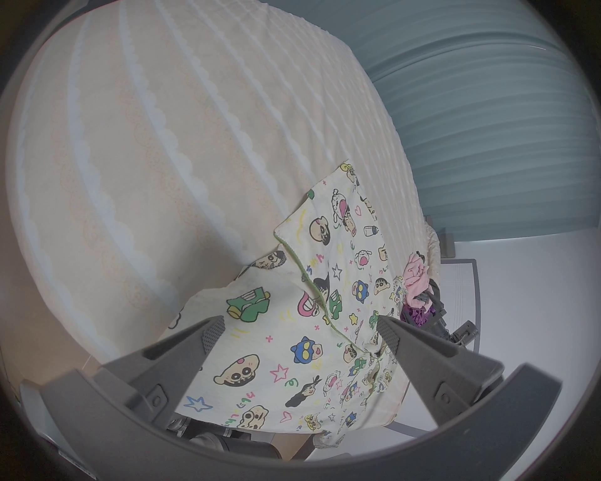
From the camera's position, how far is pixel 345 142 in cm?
32.7

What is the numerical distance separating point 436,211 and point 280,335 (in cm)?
189.8

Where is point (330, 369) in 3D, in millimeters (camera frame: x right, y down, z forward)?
(51, 220, 230)

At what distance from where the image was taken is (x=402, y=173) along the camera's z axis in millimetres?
714

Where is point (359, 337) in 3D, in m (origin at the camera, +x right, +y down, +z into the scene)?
(0.124, 0.201, 0.298)

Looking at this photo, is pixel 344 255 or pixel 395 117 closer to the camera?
pixel 344 255

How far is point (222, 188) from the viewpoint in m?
0.149

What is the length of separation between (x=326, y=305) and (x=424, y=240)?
3.927 feet

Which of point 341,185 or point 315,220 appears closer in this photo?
point 315,220

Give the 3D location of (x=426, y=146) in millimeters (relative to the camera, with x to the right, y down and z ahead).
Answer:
(1036, -775, 1005)

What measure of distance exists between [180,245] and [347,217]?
0.859 feet

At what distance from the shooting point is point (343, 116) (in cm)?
34.4

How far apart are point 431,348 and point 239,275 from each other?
152 millimetres

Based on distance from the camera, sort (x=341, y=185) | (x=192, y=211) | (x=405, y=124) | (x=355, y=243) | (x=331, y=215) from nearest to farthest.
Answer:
(x=192, y=211)
(x=331, y=215)
(x=341, y=185)
(x=355, y=243)
(x=405, y=124)

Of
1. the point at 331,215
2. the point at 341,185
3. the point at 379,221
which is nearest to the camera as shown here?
the point at 331,215

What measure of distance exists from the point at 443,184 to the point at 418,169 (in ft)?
0.906

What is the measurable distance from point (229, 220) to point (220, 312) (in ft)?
0.291

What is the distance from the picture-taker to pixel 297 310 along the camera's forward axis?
0.617 feet

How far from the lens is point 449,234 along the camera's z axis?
1382 mm

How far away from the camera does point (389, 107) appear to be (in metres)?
0.968

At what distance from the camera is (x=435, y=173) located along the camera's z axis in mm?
1100

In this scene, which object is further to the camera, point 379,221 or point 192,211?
point 379,221

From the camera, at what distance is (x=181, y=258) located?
0.119 m
